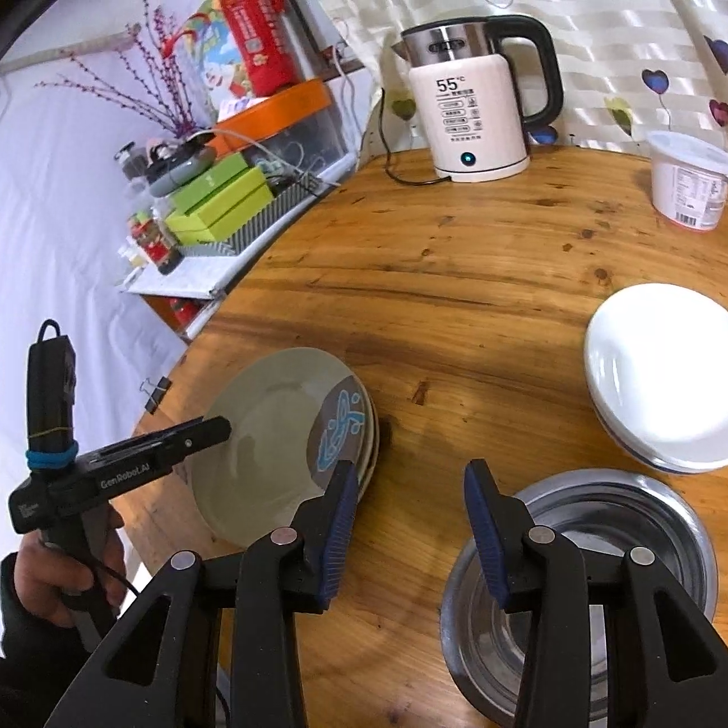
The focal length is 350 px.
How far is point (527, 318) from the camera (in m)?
0.253
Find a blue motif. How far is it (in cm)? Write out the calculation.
Position in the image: (351, 420)
Endpoints: (324, 471), (357, 393)
Size in the image = √((357 - 324)² + (471 - 393)²) = 85 px
Physical size ≈ 5.2 cm
Depth = focal length × physical size / size in the image = 350 × 5.2 / 85 = 21.4 cm
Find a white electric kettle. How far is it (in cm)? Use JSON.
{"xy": [485, 147], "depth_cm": 36.7}
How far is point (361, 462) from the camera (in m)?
0.195
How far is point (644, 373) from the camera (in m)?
0.160
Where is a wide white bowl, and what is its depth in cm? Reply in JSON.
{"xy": [675, 370], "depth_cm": 15.5}
